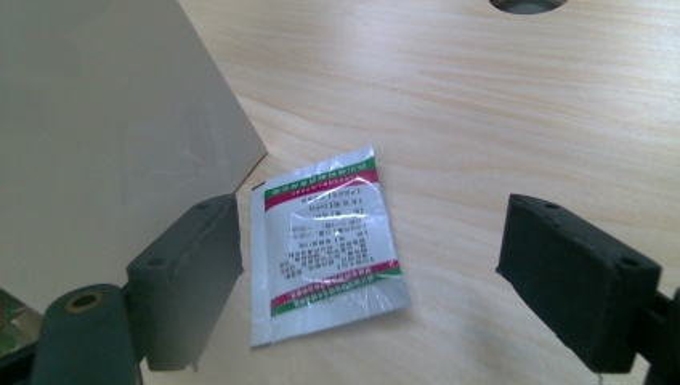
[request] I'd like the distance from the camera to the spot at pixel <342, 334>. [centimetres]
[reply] 13.8 cm
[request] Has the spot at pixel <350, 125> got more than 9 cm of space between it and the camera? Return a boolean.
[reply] true
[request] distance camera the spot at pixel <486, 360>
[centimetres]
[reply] 12.2 cm
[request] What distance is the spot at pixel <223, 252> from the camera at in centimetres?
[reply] 8.8 cm
